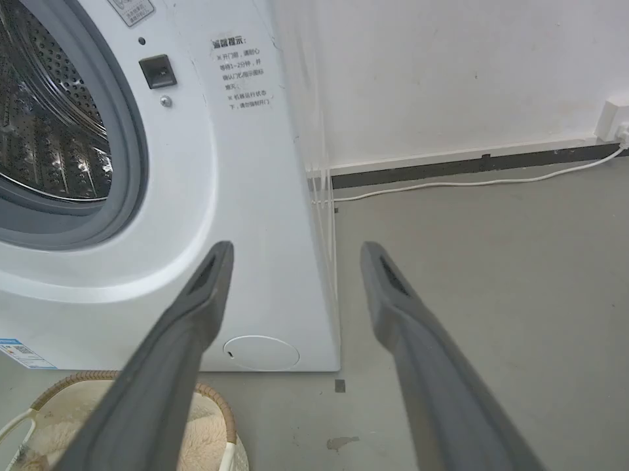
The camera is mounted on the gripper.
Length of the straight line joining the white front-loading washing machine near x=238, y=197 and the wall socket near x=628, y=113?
912 mm
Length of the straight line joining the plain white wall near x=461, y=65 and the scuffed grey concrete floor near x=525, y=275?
451 mm
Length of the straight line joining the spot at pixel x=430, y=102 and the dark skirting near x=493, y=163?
234 mm
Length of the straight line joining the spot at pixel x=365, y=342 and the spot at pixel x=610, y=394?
345 mm
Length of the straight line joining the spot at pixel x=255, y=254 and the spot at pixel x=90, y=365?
451 mm
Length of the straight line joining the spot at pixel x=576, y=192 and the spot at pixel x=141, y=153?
891 mm
